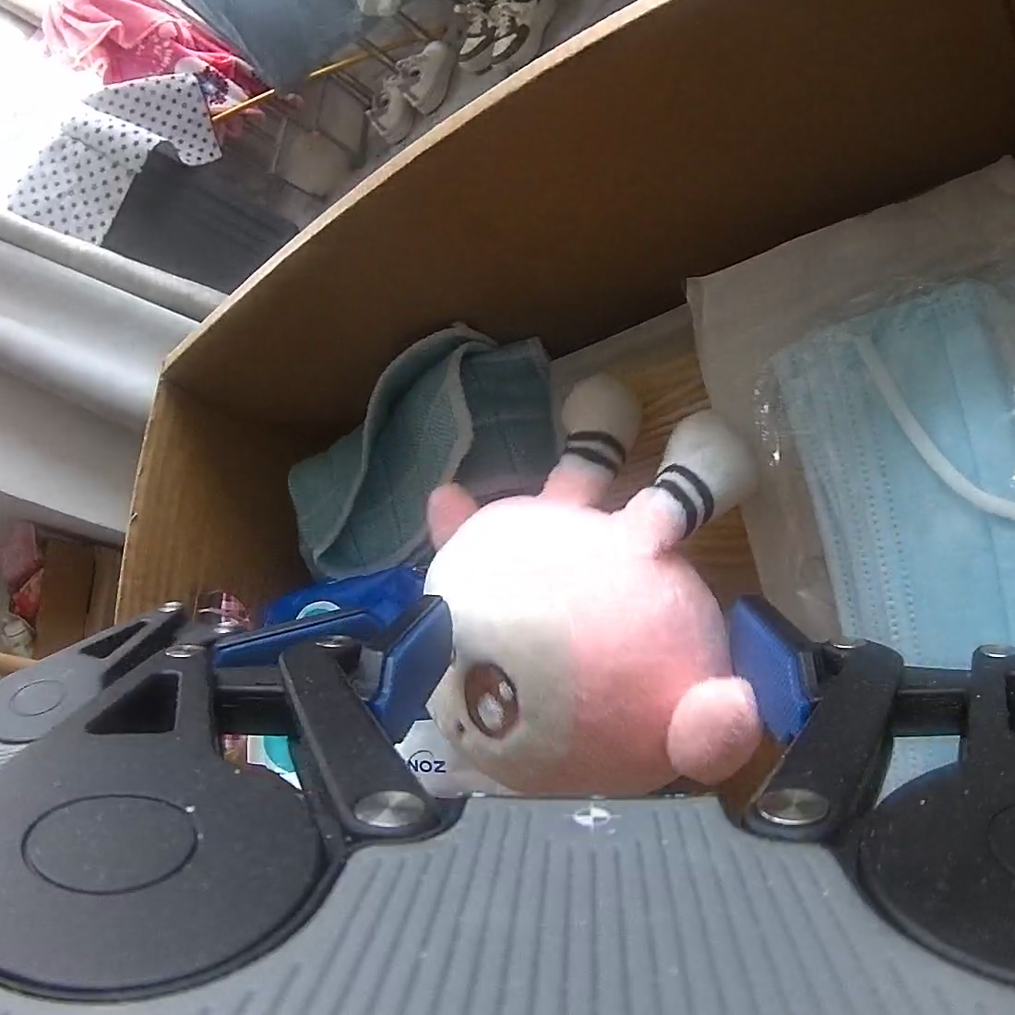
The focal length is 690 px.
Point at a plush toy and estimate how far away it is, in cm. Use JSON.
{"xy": [590, 675], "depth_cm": 13.3}
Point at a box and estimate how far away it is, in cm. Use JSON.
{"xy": [908, 38], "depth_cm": 13.0}
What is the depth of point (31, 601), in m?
0.96
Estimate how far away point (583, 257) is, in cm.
20.7
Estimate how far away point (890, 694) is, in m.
0.08
